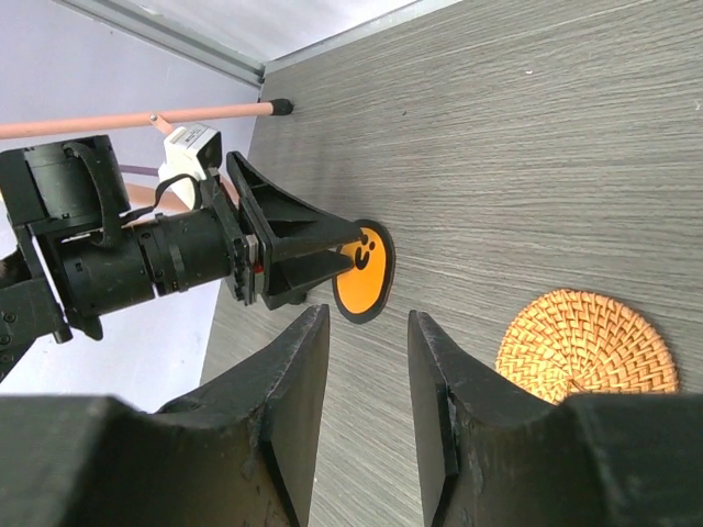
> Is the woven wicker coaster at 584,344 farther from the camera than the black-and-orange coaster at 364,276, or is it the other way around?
The black-and-orange coaster
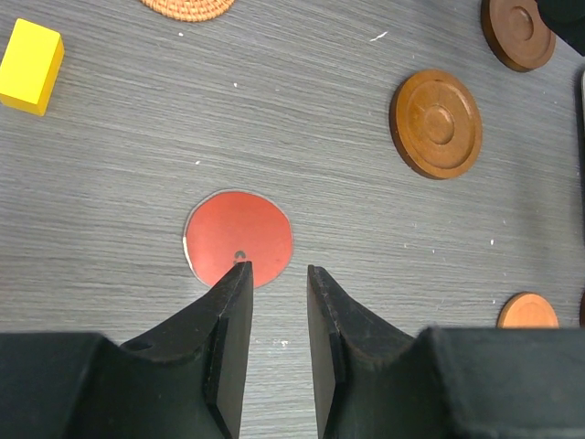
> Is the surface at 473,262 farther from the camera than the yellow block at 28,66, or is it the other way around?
The surface at 473,262
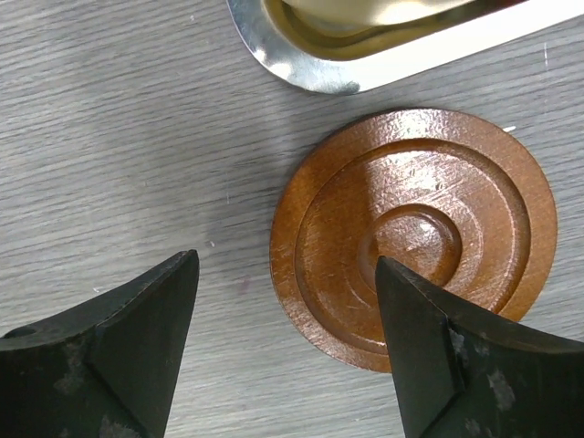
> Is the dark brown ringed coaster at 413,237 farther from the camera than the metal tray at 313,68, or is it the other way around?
The dark brown ringed coaster
